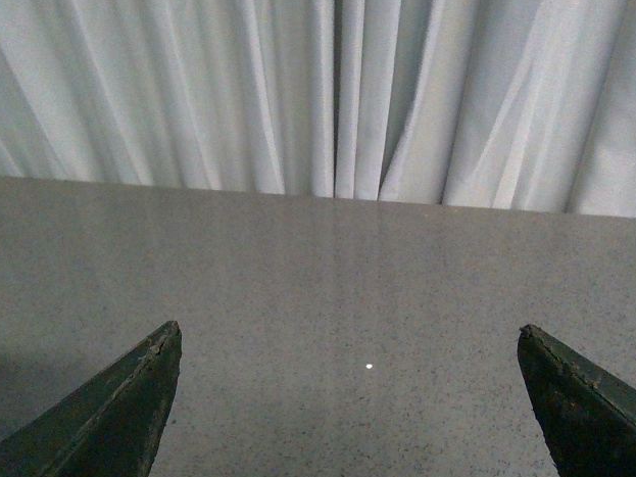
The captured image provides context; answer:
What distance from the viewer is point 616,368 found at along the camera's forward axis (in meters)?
0.374

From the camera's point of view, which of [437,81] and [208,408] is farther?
[437,81]

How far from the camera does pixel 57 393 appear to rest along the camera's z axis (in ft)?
1.190

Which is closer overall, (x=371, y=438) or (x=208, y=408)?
(x=371, y=438)

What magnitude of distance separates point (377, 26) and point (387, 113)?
117 millimetres

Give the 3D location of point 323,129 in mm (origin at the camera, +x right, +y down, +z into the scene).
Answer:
(8, -168, 628)

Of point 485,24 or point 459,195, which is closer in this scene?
point 485,24

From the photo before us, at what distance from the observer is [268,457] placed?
0.308 meters

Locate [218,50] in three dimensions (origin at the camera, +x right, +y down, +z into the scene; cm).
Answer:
(-15.0, -28.5, 61.8)

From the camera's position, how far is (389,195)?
26.50 inches

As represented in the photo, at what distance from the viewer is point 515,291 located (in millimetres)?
474

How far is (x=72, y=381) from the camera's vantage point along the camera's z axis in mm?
375

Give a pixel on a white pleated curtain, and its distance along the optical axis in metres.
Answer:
(327,86), 0.586 metres

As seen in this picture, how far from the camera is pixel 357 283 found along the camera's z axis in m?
0.495

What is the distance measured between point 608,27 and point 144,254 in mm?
662

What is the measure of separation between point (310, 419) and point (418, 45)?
1.527ft

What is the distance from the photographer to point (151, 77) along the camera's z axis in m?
0.661

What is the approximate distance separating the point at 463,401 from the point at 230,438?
199 millimetres
